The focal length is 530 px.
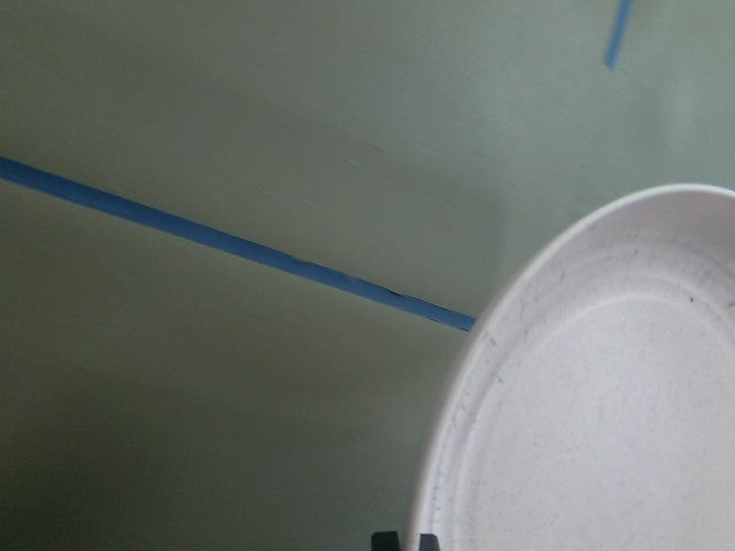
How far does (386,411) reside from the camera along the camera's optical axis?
324 mm

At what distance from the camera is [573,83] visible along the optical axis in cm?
37.2

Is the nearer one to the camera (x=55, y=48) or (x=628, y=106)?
(x=55, y=48)

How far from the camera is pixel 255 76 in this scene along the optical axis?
11.50 inches

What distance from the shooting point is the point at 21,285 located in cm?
25.3

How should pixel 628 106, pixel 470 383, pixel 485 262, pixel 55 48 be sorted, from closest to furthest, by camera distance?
pixel 470 383
pixel 55 48
pixel 485 262
pixel 628 106

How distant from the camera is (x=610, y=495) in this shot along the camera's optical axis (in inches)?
8.00

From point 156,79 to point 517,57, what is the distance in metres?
0.23

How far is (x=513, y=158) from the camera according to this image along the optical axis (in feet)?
1.17

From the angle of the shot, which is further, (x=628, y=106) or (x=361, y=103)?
(x=628, y=106)

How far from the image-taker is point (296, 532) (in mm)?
305

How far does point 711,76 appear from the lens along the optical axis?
1.390ft

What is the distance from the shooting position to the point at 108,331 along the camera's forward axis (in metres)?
0.27

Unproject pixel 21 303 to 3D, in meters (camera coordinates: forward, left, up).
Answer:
(0.253, 0.165, -0.012)

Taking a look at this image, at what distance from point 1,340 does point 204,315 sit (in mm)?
93

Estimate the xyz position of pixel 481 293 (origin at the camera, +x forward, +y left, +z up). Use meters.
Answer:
(0.348, -0.074, -0.010)

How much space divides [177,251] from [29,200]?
0.07 metres

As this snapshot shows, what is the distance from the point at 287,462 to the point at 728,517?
0.21m

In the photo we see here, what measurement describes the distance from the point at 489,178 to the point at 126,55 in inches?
8.71

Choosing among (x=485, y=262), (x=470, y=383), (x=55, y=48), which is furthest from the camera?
(x=485, y=262)

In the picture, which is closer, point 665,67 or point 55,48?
point 55,48

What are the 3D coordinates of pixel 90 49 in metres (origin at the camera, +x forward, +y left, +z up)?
(0.263, 0.137, 0.113)

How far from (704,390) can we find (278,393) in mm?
207
